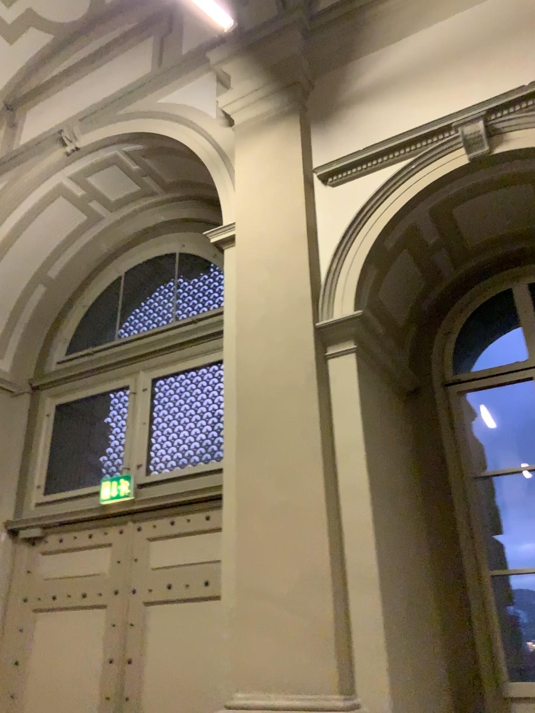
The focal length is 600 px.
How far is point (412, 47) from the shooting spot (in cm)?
411

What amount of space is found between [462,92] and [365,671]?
3345 mm

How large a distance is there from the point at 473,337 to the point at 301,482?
2.16 m

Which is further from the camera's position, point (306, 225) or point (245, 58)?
point (245, 58)

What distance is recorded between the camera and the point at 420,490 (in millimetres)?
3750

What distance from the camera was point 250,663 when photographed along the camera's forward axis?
2893mm

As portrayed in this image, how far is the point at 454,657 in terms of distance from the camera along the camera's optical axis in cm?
343

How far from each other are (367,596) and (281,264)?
199cm

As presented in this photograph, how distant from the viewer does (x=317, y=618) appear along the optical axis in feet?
9.12

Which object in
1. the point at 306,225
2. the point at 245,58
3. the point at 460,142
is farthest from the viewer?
the point at 245,58

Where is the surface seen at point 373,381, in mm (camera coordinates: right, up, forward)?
(629, -191, 3496)

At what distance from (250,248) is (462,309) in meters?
1.65

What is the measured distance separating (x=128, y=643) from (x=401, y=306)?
353cm

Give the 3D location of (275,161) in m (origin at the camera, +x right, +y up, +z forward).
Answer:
(0.07, 1.31, 4.15)

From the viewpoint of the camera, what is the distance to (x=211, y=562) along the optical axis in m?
4.73

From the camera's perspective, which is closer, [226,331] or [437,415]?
[226,331]

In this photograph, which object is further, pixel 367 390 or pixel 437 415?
pixel 437 415

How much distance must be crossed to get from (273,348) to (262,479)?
0.77 m

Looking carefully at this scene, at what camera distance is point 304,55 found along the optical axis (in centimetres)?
453

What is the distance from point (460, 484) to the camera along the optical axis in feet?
13.0

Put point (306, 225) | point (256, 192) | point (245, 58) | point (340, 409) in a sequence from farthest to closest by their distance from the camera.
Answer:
point (245, 58) > point (256, 192) > point (306, 225) > point (340, 409)

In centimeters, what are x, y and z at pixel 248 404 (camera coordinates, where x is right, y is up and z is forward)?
(-11, -32, 349)

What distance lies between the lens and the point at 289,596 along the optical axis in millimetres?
2902
